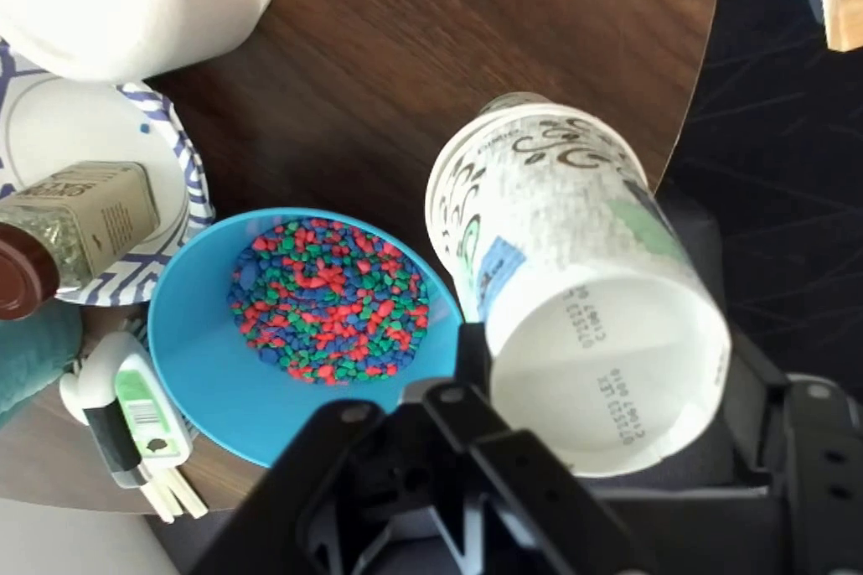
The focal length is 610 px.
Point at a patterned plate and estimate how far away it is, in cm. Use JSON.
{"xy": [33, 121], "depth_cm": 34.0}
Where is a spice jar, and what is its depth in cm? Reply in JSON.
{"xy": [56, 232], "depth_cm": 28.6}
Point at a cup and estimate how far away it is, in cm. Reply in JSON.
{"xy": [559, 249], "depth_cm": 14.9}
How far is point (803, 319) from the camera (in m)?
1.62
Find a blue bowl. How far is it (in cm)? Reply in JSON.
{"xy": [250, 406], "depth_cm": 38.0}
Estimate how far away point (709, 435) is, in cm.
134.8
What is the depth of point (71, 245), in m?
0.29
